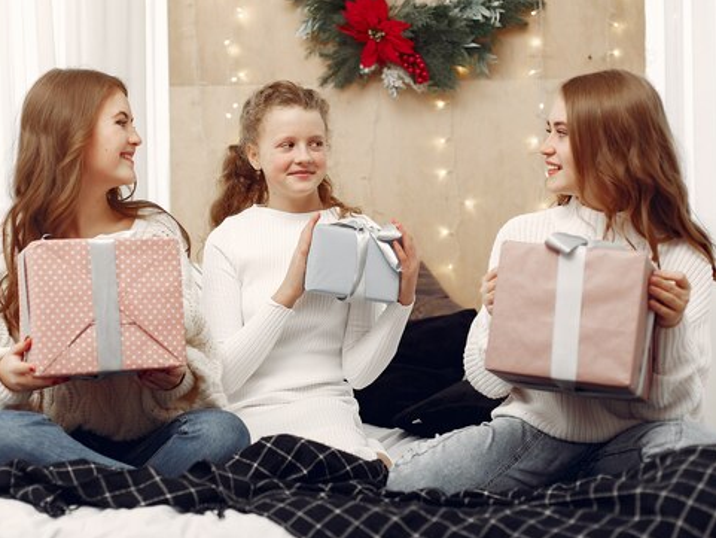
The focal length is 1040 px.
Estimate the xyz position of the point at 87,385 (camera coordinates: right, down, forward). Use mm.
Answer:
(-520, 223, 1987)

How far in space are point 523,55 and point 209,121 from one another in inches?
40.4

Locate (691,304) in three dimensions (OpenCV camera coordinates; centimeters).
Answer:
(62, 7, 194)

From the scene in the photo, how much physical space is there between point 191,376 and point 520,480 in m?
0.64

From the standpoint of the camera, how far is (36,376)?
1.76m

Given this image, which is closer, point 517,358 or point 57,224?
point 517,358

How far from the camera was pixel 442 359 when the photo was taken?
2.75m

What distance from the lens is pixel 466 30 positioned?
3208 mm

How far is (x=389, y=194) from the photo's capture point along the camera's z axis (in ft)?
10.9

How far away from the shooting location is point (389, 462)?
2125 mm

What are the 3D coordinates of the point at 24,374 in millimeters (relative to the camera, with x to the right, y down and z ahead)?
(-576, 183, 1786)

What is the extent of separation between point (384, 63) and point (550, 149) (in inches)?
50.2

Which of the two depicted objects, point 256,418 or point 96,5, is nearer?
point 256,418

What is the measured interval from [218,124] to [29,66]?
0.60m

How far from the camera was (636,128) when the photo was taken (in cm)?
202

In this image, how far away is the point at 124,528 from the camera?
1.41m

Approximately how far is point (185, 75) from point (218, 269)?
3.95ft

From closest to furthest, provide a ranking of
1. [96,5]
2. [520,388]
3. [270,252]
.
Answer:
1. [520,388]
2. [270,252]
3. [96,5]

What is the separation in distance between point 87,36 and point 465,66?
1176mm

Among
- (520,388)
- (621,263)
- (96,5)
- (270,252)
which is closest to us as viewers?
(621,263)

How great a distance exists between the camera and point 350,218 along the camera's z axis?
2.19 m

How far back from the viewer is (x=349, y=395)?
7.57 ft

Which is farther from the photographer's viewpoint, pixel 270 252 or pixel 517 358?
pixel 270 252
